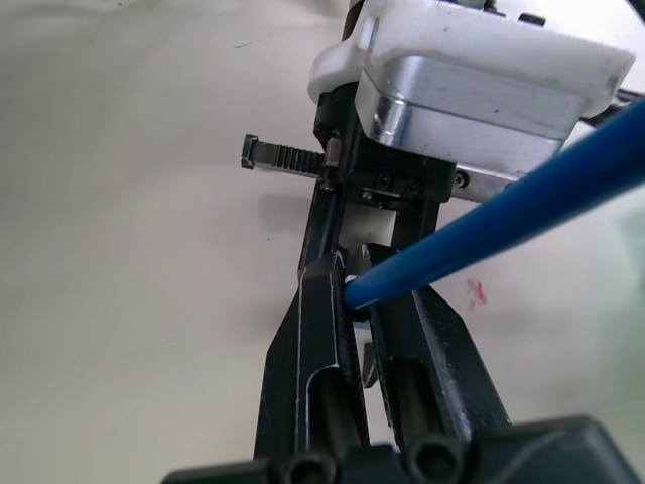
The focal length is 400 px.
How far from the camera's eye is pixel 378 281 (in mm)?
70

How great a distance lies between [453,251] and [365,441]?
0.032m

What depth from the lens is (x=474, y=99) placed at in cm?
7.5

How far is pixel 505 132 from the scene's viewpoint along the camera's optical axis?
7.9 cm

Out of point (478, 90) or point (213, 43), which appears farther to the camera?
point (213, 43)

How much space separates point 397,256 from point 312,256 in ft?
0.267

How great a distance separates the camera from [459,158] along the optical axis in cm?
8.2

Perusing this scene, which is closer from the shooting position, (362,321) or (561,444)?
(561,444)

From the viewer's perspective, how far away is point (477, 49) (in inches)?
2.77

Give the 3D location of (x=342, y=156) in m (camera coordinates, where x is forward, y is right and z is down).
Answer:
(0.124, 0.008, -0.026)

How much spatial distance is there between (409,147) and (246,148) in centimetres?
8.7

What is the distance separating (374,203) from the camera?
144 millimetres

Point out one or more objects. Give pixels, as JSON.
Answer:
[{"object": "blue cable", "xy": [524, 202]}]

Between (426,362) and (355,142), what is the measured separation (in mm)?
73

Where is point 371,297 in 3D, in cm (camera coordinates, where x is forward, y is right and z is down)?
(7.3, 1.0, 1.0)

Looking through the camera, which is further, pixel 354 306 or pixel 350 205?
pixel 350 205

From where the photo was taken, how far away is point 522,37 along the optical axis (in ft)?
0.227

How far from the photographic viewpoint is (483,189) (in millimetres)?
126
